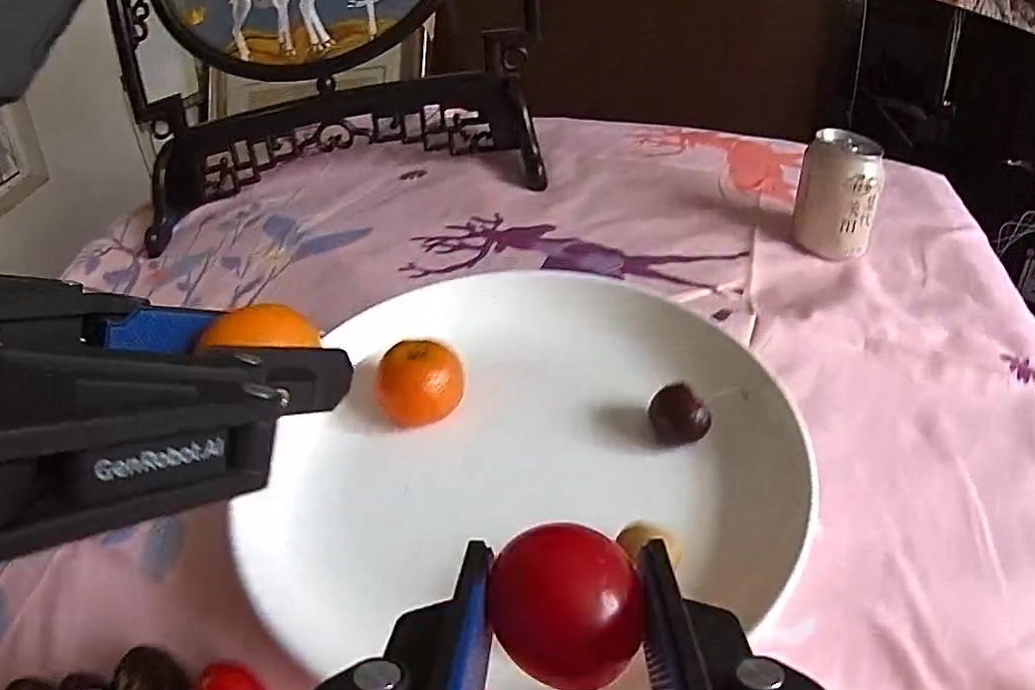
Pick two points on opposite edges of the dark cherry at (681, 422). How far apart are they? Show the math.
Real size ≈ 2.9 cm
Edges: (660, 389), (694, 441)
Size in pixels = √((694 - 660)² + (441 - 389)²) = 62 px
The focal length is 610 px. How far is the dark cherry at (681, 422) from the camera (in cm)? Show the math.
Distance from the camera = focal length · real size / size in pixels = 610 · 2.9 / 62 = 28.5 cm
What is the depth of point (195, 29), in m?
0.401
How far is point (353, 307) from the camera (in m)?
0.377
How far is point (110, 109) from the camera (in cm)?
102.2
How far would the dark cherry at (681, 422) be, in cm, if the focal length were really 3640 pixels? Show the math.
Distance from the camera = focal length · real size / size in pixels = 3640 · 2.9 / 62 = 170.3 cm
